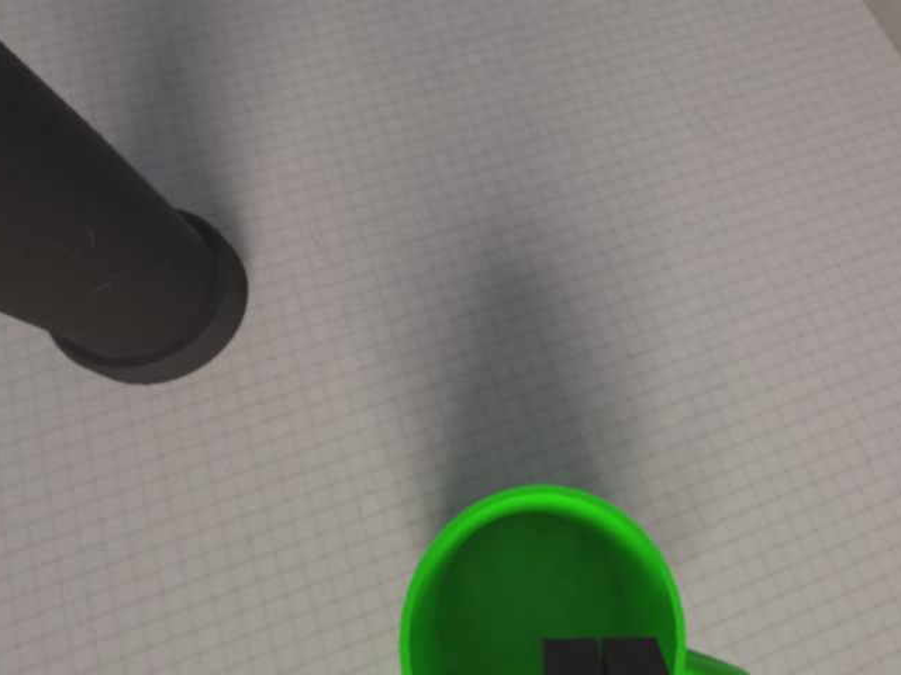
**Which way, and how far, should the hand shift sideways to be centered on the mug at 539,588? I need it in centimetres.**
I'd say 1.1 centimetres left.

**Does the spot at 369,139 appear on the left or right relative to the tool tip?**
Easy: left.

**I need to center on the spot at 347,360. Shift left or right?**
Left.

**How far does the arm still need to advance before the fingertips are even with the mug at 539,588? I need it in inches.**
The mug at 539,588: 6.2 inches.

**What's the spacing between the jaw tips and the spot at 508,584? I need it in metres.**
Roughly 0.169 metres.

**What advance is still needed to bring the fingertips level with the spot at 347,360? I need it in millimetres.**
Around 197 millimetres forward.

